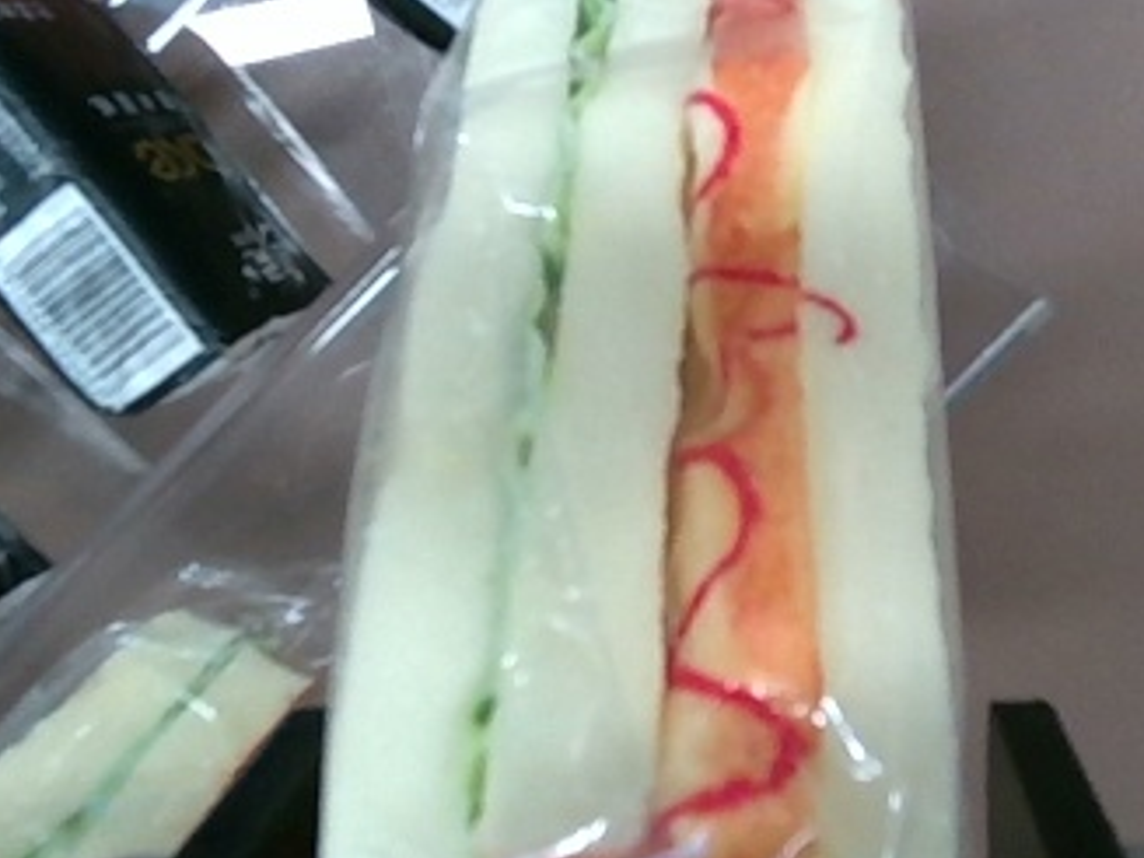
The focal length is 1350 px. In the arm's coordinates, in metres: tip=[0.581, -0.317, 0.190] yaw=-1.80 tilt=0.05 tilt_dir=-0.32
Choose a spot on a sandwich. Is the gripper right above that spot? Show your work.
Sandwich: pixel (666, 488)
Where the gripper would land: (683, 738)
Error right in the picture ≈ 0.002 m
Error up in the picture ≈ 0.036 m
Picture right, in the arm's axes = (cos(yaw), sin(yaw)) = (cos(-1.80), sin(-1.80)) = (-0.227, -0.974)
Picture up, in the arm's axes = (-sin(yaw), cos(yaw)) = (0.974, -0.227)
Move = error right × picture right + error up × picture up = 0.002 × (-0.227, -0.974) + 0.036 × (0.974, -0.227) = (0.035, -0.010) m
Target = tip + move = (0.581, -0.317) + (0.035, -0.010) = (0.616, -0.327) m
Distance to move = √(0.035² + (-0.010)²) = 0.036 m
Lined up (within 0.02 m)? 0.036 ≥ 0.02, so no
